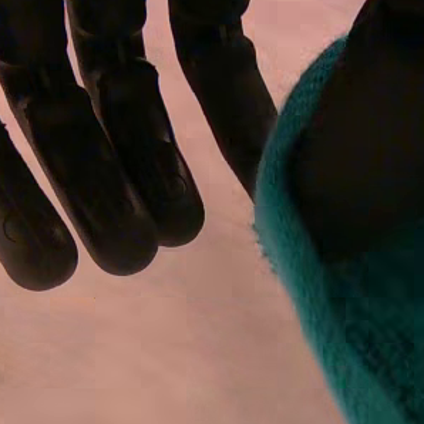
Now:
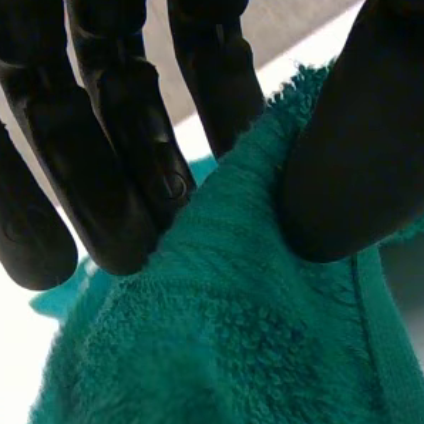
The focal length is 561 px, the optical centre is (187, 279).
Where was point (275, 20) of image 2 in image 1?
[218, 391]
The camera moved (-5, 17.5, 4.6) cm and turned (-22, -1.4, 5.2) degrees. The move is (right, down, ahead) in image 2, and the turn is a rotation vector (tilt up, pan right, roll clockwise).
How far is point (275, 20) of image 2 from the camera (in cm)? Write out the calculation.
In image 1: (218, 391)
Lens distortion: small
Without the rotation = (218, 391) rotated by (22, 1.4, -5.2) degrees = (232, 169)
Disparity in y = 169 - 20 = 149 px
Pixels from centre = 169 - 279 = -110 px
Depth = (focal length * move down - pixels from centre * move ahead) / disparity = (561 * 17.5 - (-110) * 4.6) / 149 = (9817.5 - (-506)) / 149 = 10323.5 / 149 = 69.3 cm
